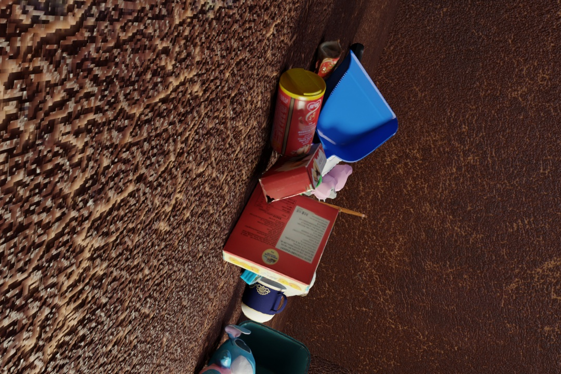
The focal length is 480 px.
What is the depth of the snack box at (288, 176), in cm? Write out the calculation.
Opposite edges: (260, 185), (326, 158)
Physical span ≈ 11.9 cm
Span in the image = sqrt((326 - 260)^2 + (185 - 158)^2) = 71 px
Distance from the camera = focal length * physical span / span in the image = 480 * 11.9 / 71 = 80.5 cm
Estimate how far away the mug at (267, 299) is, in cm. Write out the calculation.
Opposite edges: (242, 295), (284, 308)
Physical span ≈ 9.9 cm
Span in the image = sqrt((284 - 242)^2 + (308 - 295)^2) = 44 px
Distance from the camera = focal length * physical span / span in the image = 480 * 9.9 / 44 = 108.0 cm
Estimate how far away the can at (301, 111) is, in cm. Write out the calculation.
Opposite edges: (304, 69), (283, 155)
Physical span ≈ 13.3 cm
Span in the image = sqrt((304 - 283)^2 + (155 - 69)^2) = 89 px
Distance from the camera = focal length * physical span / span in the image = 480 * 13.3 / 89 = 71.7 cm
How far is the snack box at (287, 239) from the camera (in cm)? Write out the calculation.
Opposite edges: (240, 215), (322, 254)
Physical span ≈ 14.5 cm
Span in the image = sqrt((322 - 240)^2 + (254 - 215)^2) = 91 px
Distance from the camera = focal length * physical span / span in the image = 480 * 14.5 / 91 = 76.5 cm
